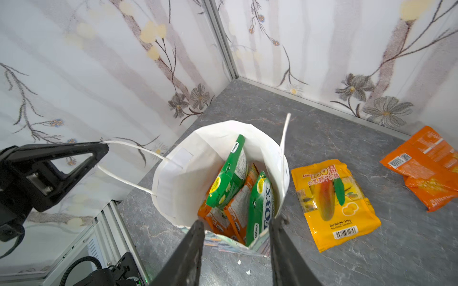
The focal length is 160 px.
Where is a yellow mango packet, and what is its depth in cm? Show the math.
Pixel: (339, 212)
Edges: (304, 211), (360, 189)
Apparent span = sqrt((360 - 304)^2 + (211 - 189)^2) = 60 px
True span: about 13.1 cm
Distance = focal length * true span / apparent span = 160 * 13.1 / 60 = 34.9 cm
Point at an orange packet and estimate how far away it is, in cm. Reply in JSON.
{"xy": [423, 159], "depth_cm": 36.3}
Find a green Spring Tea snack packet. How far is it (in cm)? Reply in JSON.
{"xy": [229, 181], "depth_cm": 28.4}
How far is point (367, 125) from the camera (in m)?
0.485
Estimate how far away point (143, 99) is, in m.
0.556
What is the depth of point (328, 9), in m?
0.379
